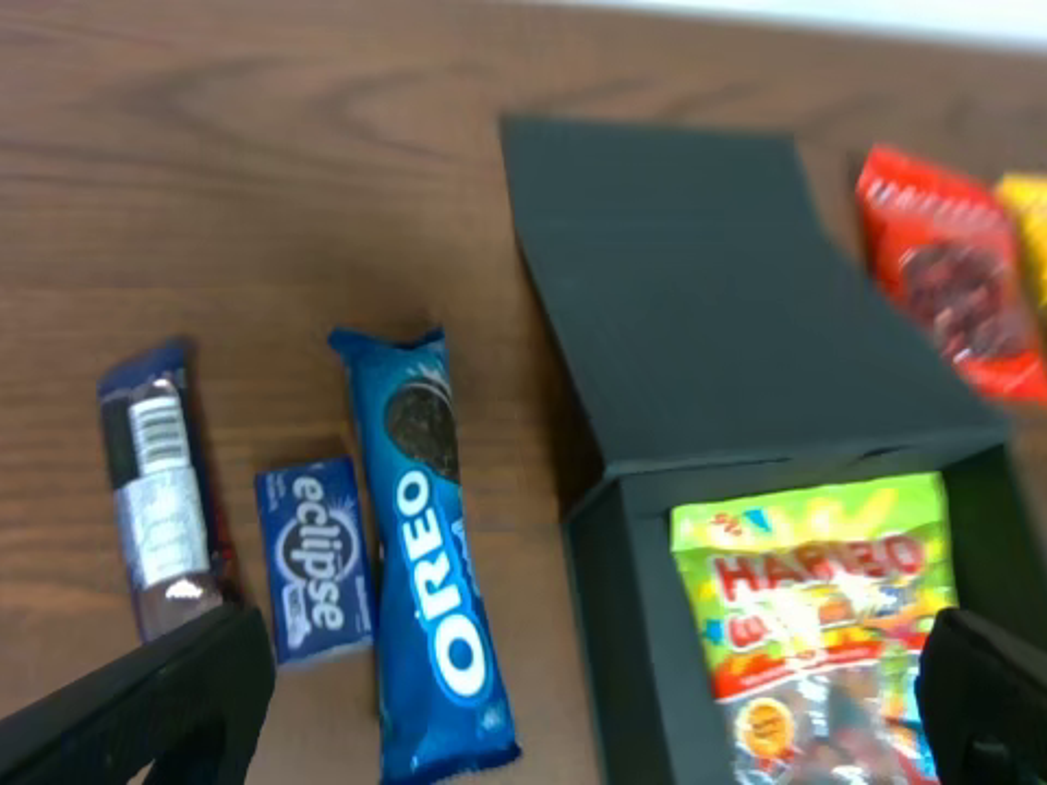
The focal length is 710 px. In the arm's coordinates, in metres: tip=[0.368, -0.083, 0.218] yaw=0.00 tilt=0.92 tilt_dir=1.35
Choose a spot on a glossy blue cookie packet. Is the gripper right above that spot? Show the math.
Glossy blue cookie packet: at (446, 711)
Where the gripper would land: (442, 687)
Gap right in the image: about 0.002 m
Gap up in the image: about -0.008 m
Image right, in the arm's axes = (cos(yaw), sin(yaw)) = (cos(0.00), sin(0.00)) = (1.000, 0.000)
Image up, in the arm's axes = (-sin(yaw), cos(yaw)) = (0.000, 1.000)
Move = gap right * image right + gap up * image up = 0.002 * (1.000, 0.000) + (-0.008) * (0.000, 1.000) = (0.002, -0.008) m
New position = tip + move = (0.368, -0.083) + (0.002, -0.008) = (0.370, -0.091) m
Distance to move = sqrt(0.002^2 + (-0.008)^2) = 0.008 m
Lined up (within 0.02 m)? 0.008 < 0.02, so yes
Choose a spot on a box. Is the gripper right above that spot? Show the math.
Box: at (762, 384)
Where the gripper would land: (442, 687)
Gap right in the image: about 0.124 m
Gap up in the image: about 0.125 m
Image right, in the arm's axes = (cos(yaw), sin(yaw)) = (cos(0.00), sin(0.00)) = (1.000, 0.000)
Image up, in the arm's axes = (-sin(yaw), cos(yaw)) = (0.000, 1.000)
Move = gap right * image right + gap up * image up = 0.124 * (1.000, 0.000) + 0.125 * (0.000, 1.000) = (0.124, 0.125) m
New position = tip + move = (0.368, -0.083) + (0.124, 0.125) = (0.492, 0.042) m
Distance to move = sqrt(0.124^2 + 0.125^2) = 0.176 m
Lined up (within 0.02 m)? 0.176 >= 0.02, so no
